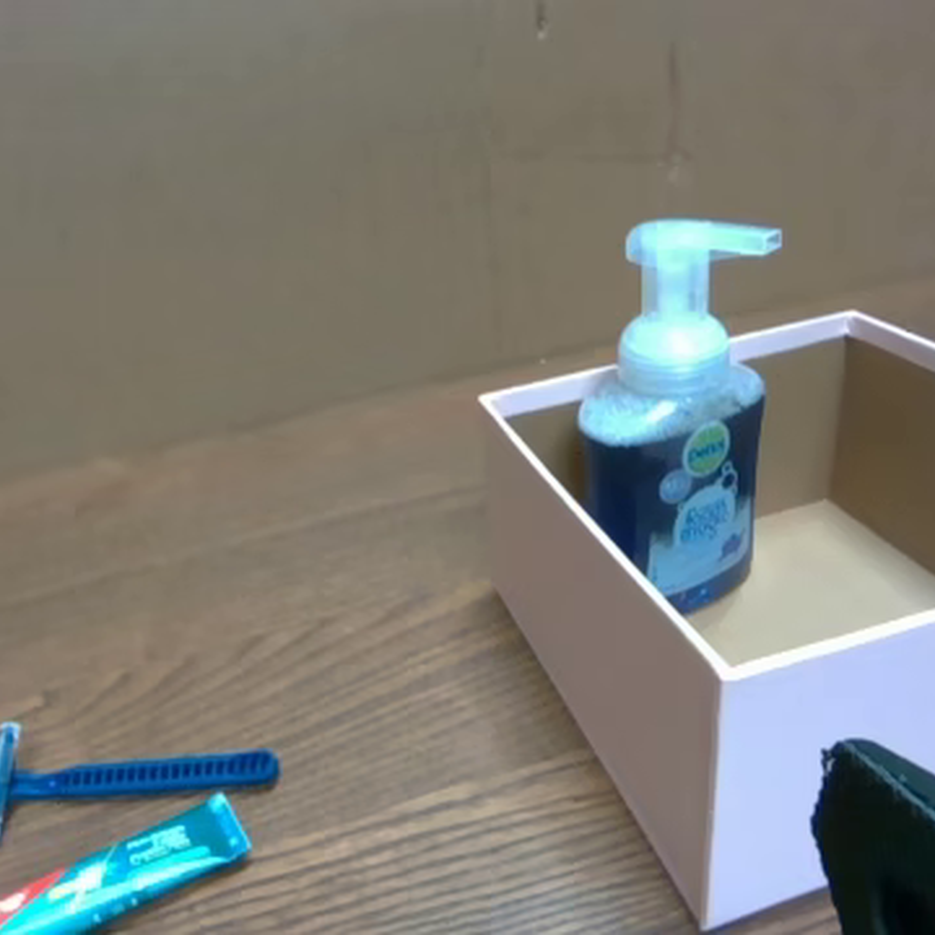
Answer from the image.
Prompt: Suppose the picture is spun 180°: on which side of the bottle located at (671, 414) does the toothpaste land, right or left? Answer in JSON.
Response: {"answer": "right"}

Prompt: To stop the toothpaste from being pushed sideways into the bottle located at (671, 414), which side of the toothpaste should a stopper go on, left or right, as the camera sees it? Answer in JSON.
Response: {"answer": "right"}

